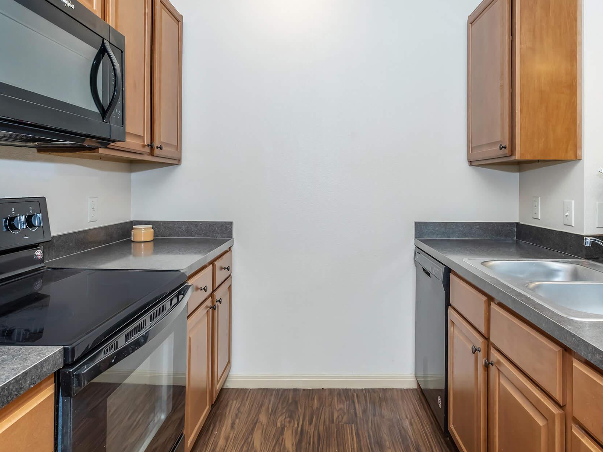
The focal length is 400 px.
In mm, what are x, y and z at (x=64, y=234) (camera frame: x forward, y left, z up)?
(1791, 1060, -32)

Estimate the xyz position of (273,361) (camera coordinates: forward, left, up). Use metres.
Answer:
(2.50, 0.17, -0.83)

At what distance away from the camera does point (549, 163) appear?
2009mm

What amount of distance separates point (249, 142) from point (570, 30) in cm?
172

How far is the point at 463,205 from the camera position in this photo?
7.90ft

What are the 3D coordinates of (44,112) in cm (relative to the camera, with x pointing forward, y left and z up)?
(111, 72, 32)

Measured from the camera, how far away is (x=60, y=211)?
1787mm

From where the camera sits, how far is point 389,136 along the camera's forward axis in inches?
93.9

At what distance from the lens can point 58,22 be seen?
1.17 meters

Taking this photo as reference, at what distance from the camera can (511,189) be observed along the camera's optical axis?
2.39 m

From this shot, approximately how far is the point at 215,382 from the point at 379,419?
2.91ft

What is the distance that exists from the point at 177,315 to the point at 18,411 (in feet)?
2.17

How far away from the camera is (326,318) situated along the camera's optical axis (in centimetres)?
249

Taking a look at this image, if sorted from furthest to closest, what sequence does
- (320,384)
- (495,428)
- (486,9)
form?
1. (320,384)
2. (486,9)
3. (495,428)

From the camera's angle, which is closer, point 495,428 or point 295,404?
point 495,428

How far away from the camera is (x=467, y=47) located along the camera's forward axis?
7.52 ft

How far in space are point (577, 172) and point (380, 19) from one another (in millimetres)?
1395

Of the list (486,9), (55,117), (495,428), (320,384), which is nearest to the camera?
(55,117)

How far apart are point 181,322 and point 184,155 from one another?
4.25 ft

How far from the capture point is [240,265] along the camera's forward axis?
2.48 m

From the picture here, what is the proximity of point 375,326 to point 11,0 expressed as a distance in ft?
7.40

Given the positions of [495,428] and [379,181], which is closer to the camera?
[495,428]

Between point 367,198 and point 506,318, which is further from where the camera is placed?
point 367,198
